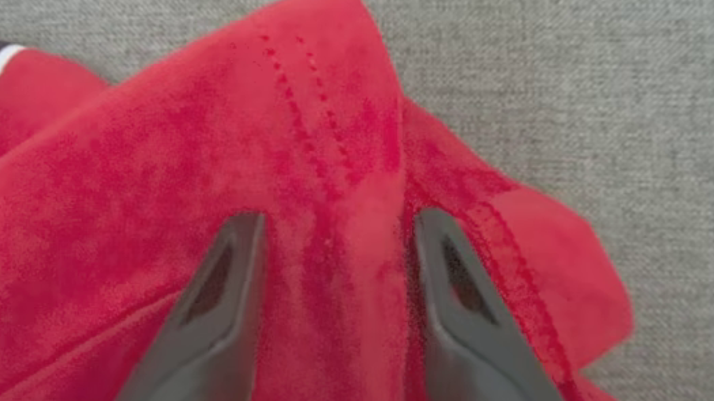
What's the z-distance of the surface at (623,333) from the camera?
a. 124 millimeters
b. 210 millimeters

a

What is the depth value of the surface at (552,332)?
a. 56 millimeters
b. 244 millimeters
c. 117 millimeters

c

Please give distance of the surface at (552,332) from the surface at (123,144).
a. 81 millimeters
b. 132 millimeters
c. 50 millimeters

a

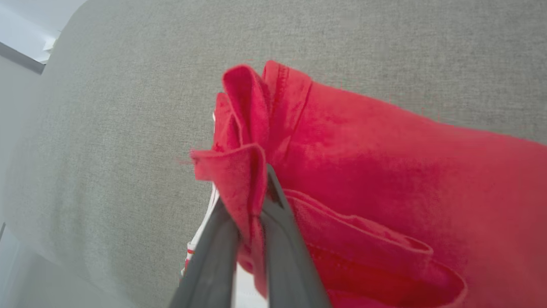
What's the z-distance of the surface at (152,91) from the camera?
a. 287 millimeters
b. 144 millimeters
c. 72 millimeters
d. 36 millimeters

a

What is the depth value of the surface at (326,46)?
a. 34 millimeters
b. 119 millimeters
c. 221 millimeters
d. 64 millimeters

c

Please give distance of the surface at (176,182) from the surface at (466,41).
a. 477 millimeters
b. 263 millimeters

b

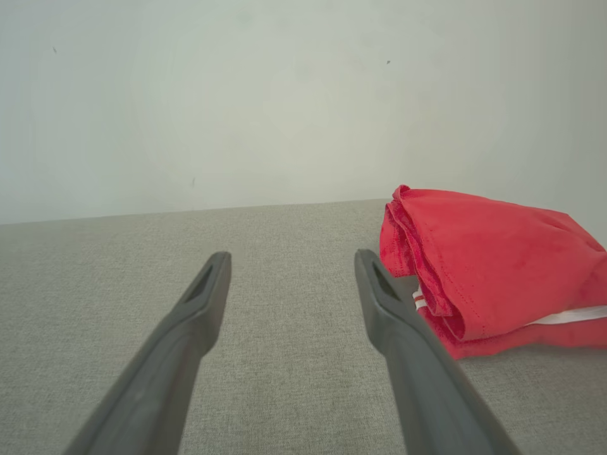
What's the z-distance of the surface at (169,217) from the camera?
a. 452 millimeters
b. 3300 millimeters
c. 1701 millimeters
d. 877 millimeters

a

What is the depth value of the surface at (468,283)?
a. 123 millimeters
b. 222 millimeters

b

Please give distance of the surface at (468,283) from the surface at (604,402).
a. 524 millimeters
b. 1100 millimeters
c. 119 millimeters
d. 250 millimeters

c

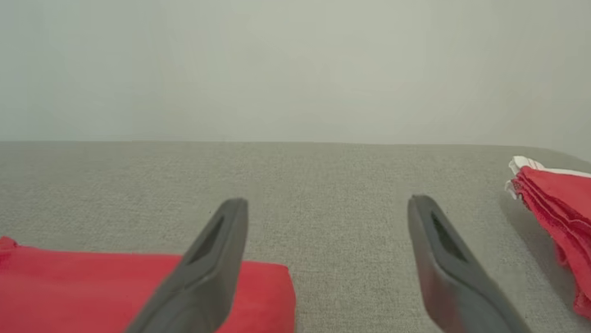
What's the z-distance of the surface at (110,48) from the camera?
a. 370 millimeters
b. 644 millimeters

b

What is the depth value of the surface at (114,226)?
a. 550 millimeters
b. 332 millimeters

b

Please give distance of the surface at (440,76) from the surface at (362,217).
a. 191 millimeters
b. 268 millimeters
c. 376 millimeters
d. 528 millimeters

c

